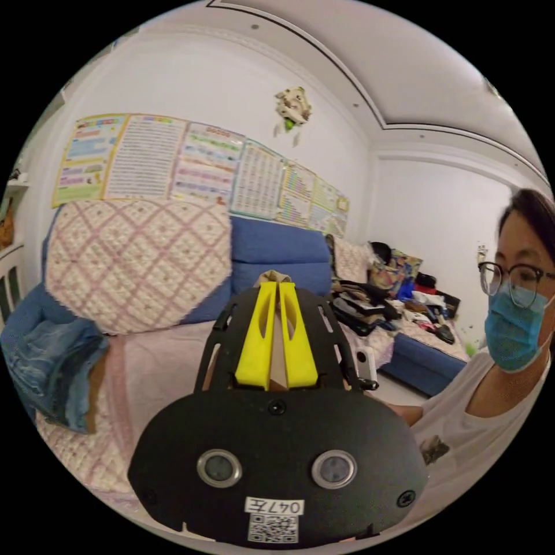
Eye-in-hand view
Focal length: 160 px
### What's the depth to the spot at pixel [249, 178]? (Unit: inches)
51.4

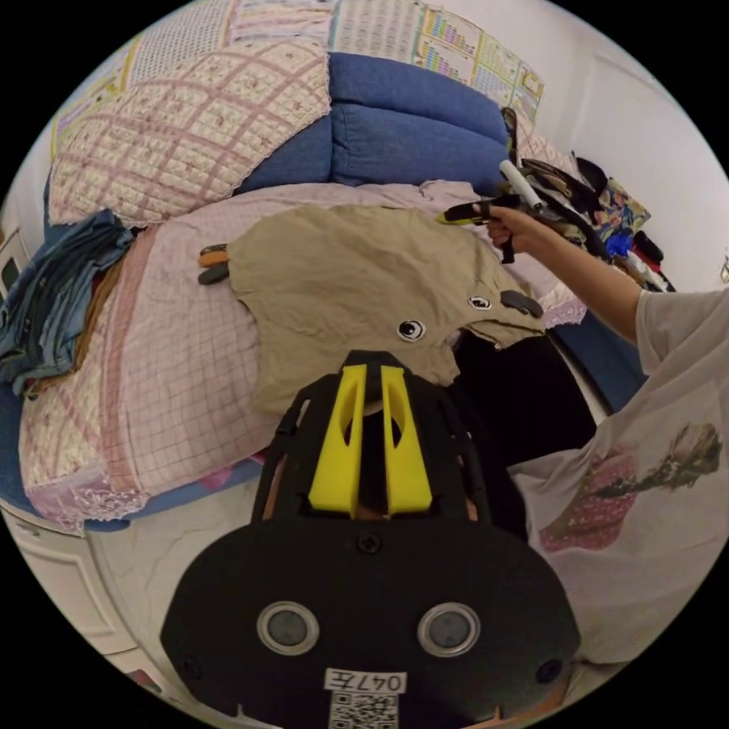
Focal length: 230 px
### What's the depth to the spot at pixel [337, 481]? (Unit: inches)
2.6

